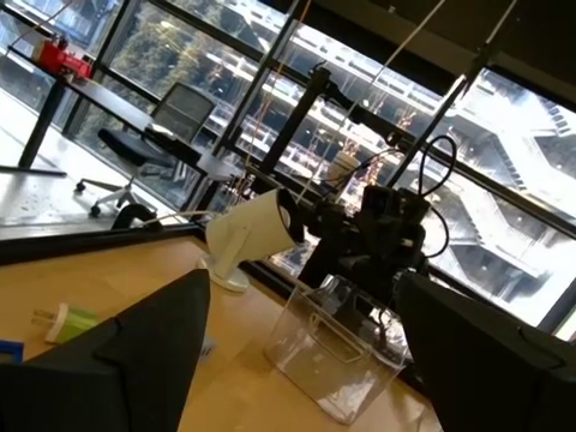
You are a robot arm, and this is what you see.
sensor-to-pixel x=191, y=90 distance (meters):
3.1
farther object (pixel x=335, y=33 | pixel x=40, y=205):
pixel x=335, y=33
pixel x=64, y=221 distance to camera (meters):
2.3
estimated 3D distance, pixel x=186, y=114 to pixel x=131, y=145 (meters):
0.6
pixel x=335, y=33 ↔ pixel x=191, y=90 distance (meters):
1.3
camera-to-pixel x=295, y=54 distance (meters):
3.5
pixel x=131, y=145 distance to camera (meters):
2.7
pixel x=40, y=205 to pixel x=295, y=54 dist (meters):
2.4
